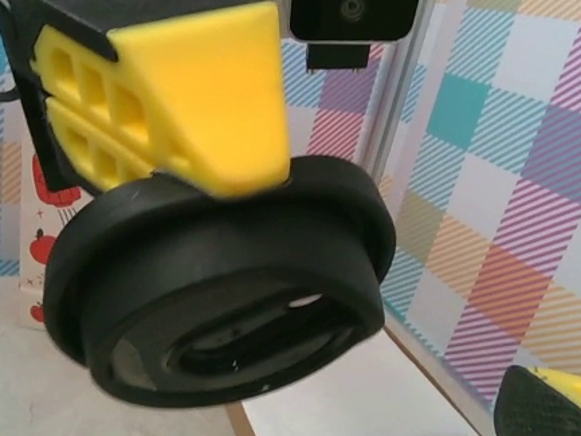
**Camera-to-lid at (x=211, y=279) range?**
The camera is 0.095 m from the lid at (x=211, y=279).

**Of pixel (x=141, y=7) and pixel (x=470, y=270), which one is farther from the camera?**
That's pixel (x=470, y=270).

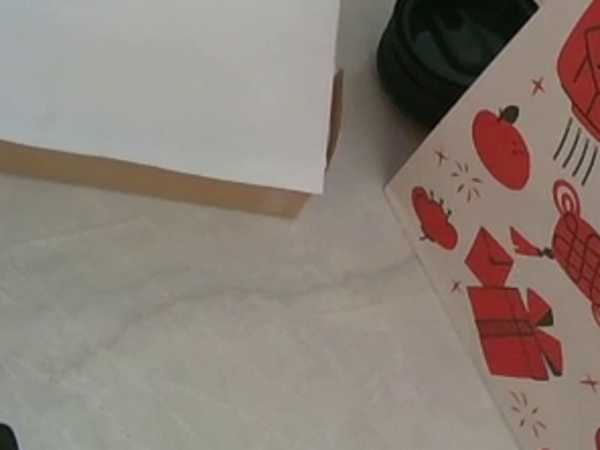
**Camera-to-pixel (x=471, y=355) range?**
The camera is 0.412 m from pixel (x=471, y=355).

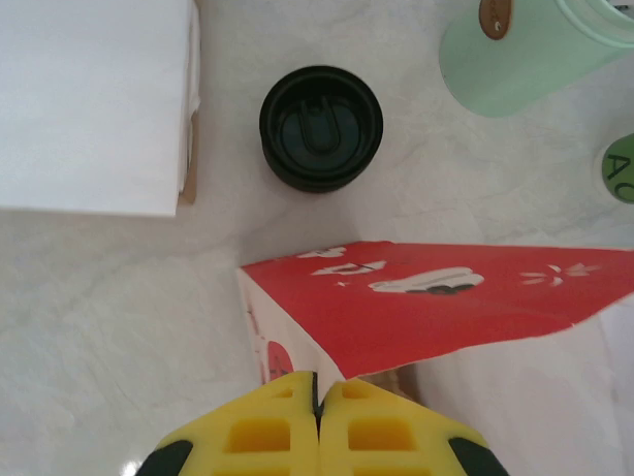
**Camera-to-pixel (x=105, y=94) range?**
The camera is 0.266 m from pixel (x=105, y=94).

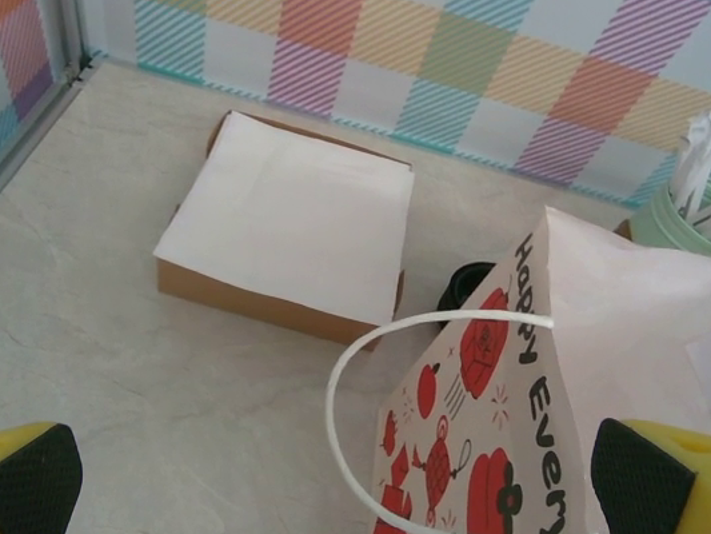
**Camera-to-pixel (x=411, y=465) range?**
The camera is 0.344 m from pixel (x=411, y=465).

